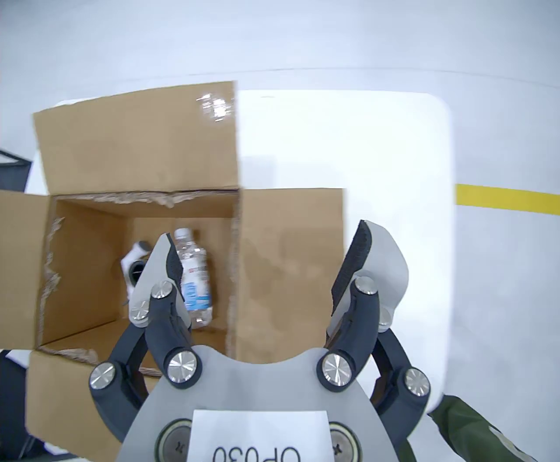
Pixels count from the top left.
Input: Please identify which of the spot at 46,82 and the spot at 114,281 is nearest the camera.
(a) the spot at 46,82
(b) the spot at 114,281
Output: b
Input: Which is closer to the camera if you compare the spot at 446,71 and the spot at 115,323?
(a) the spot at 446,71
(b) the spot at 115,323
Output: b
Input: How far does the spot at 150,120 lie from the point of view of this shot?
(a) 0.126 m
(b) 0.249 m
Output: b
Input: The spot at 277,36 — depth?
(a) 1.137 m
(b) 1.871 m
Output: a
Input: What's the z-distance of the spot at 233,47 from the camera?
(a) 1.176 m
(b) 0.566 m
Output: a
